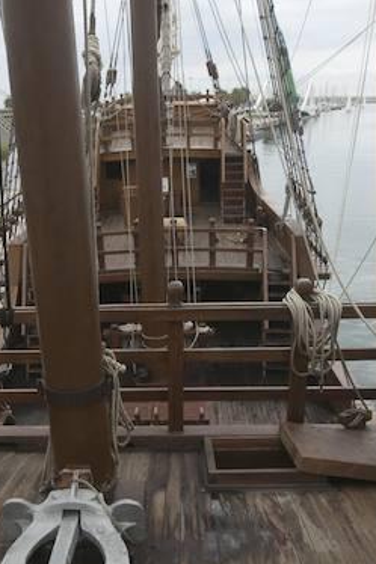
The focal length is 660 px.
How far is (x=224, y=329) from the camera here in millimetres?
9806

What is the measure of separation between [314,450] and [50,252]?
5.83ft

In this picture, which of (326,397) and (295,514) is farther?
(326,397)

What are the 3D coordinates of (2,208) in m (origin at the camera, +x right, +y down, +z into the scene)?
(-1.31, -0.50, 4.64)

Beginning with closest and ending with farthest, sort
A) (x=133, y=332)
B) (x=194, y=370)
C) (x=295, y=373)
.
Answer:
(x=295, y=373) < (x=133, y=332) < (x=194, y=370)

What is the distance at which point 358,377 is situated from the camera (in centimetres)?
1229

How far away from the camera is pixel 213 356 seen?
3.71 m

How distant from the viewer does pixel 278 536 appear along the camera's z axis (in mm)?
3032

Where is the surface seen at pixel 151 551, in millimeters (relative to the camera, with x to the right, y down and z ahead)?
(-164, 1245, 2923)

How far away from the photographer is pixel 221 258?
9.63 meters

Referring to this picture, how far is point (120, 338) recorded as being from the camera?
7.89 metres

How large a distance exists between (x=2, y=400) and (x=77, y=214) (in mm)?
1551

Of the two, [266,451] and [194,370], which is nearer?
[266,451]

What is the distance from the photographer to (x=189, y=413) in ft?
17.7

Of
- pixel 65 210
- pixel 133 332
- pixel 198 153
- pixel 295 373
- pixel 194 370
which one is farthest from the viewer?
pixel 198 153

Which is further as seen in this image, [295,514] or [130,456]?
[130,456]

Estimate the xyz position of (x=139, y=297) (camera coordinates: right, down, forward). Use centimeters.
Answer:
(-63, 23, 853)

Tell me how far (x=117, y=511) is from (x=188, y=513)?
0.47m

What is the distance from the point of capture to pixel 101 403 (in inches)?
122

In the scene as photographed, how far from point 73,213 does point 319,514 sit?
6.09 feet

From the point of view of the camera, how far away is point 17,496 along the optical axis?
10.9 ft

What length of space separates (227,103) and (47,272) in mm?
19463

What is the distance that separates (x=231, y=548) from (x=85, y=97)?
266cm
